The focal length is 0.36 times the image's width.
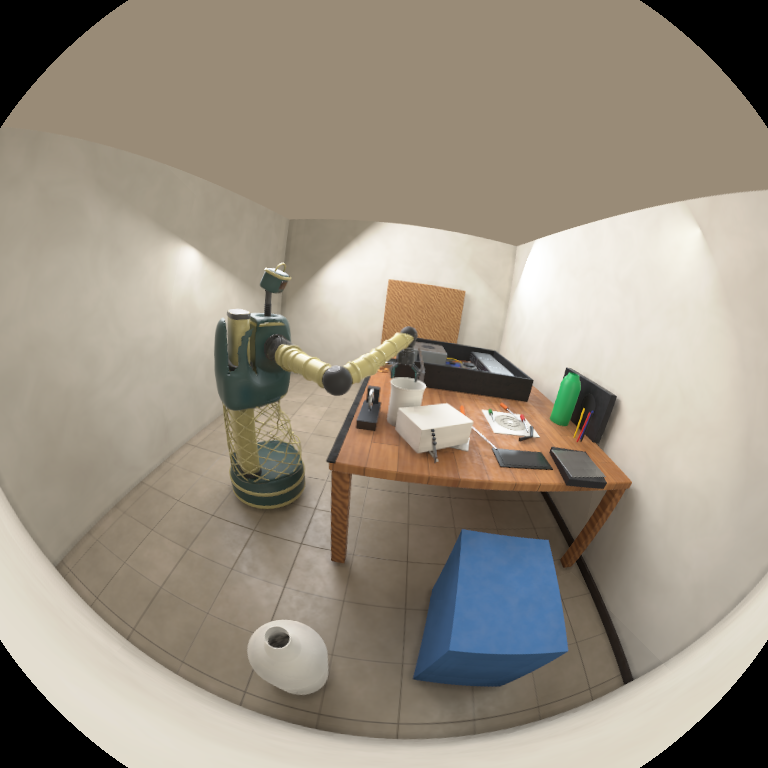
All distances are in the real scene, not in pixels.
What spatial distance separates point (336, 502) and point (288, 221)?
12.514 ft

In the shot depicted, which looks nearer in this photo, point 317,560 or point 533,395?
point 317,560

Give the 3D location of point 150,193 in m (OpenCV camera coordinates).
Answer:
(-1.611, -1.314, 1.103)

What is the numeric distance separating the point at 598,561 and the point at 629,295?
67.51 inches

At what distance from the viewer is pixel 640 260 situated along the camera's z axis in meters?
1.095

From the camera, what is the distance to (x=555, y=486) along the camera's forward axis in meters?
1.043

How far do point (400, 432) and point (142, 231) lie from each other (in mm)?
2150

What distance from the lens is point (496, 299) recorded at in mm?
3553

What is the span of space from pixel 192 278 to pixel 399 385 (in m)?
1.985

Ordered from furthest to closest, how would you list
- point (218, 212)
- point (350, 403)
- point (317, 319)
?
point (317, 319), point (350, 403), point (218, 212)

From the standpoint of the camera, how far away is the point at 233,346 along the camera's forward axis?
52.29 inches

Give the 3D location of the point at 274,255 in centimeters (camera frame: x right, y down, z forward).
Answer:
(-147.0, -172.5, 326.5)

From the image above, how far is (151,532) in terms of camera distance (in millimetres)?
1137

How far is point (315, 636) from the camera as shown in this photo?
656 mm

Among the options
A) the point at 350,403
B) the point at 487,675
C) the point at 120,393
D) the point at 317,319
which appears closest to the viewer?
the point at 487,675

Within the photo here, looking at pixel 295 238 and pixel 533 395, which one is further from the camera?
pixel 295 238

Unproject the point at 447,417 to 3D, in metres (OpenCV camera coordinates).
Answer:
(0.303, 0.160, 1.297)

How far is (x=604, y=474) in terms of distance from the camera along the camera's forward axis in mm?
1099

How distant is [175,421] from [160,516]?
916mm

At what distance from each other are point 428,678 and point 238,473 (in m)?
1.594

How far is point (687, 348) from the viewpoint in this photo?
78.3cm

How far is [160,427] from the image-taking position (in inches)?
68.42

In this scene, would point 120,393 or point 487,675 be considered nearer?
point 487,675
